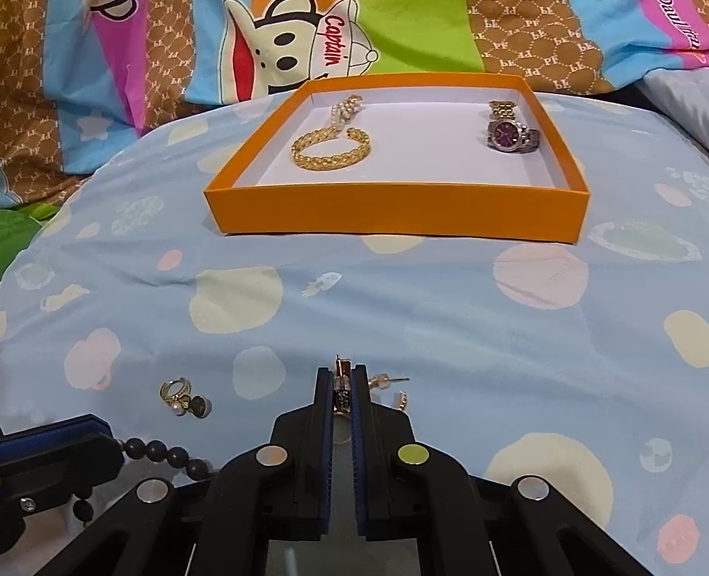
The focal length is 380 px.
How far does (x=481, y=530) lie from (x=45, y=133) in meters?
0.715

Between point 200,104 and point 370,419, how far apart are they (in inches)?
20.95

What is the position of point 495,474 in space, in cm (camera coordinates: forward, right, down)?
(11.3, 4.8, 6.3)

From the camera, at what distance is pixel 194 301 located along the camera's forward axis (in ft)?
0.632

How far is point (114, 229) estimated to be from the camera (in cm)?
26.9

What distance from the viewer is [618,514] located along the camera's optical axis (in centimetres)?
9.0

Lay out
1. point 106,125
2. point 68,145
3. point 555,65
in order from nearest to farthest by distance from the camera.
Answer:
1. point 555,65
2. point 68,145
3. point 106,125

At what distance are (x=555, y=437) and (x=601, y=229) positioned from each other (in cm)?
12.6

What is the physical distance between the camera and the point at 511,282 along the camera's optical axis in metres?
0.167

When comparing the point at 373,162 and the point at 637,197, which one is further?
the point at 373,162

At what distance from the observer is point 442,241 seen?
19.3 centimetres

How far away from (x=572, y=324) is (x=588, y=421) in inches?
1.77

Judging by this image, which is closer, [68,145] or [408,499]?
[408,499]

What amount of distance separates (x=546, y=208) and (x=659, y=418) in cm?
11.0

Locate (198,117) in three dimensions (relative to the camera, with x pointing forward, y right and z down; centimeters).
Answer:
(40.0, -18.4, -20.3)

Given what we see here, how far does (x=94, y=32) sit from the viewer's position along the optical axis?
434 millimetres

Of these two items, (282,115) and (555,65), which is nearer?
(282,115)

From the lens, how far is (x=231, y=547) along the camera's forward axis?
0.173 ft

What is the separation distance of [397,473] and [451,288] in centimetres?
10.8

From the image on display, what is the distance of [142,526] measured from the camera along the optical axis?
0.173ft

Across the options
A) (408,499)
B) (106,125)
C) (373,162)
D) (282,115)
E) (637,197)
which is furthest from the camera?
(106,125)

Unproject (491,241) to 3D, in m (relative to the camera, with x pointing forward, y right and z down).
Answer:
(0.188, 0.070, -0.024)

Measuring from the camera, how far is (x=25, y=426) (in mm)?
149
